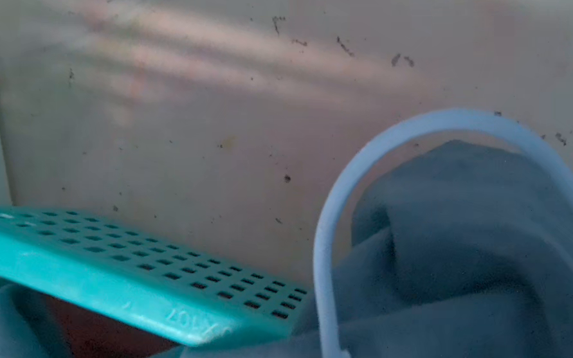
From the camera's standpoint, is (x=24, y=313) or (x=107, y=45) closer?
(x=24, y=313)

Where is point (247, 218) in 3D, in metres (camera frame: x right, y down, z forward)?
(-0.017, 0.019, 0.206)

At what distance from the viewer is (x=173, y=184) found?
8.41 inches

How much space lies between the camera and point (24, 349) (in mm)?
139

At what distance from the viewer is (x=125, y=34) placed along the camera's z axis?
0.688ft

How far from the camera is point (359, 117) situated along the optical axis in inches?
7.39

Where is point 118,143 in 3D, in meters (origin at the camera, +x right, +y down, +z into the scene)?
(-0.080, -0.015, 0.218)

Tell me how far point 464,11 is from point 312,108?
69mm

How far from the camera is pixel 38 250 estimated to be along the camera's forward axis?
0.116 meters

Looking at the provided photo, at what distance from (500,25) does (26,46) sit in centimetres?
21.3

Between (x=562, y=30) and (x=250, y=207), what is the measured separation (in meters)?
0.143

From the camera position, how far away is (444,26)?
0.174 meters

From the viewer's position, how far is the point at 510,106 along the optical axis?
17.2cm

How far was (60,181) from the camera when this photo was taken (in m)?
0.230

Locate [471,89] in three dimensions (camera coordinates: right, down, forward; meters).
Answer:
(0.075, -0.033, 0.174)

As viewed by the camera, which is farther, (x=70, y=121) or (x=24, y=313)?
(x=70, y=121)

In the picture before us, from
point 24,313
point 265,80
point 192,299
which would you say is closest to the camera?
point 192,299

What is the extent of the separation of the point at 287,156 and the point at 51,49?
0.404 feet

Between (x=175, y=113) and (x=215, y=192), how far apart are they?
38 mm

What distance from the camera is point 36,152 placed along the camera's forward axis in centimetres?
23.0

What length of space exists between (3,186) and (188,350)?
6.66 inches

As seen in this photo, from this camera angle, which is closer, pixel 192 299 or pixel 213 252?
pixel 192 299

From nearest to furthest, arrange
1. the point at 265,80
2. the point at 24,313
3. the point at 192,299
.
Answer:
the point at 192,299 → the point at 24,313 → the point at 265,80
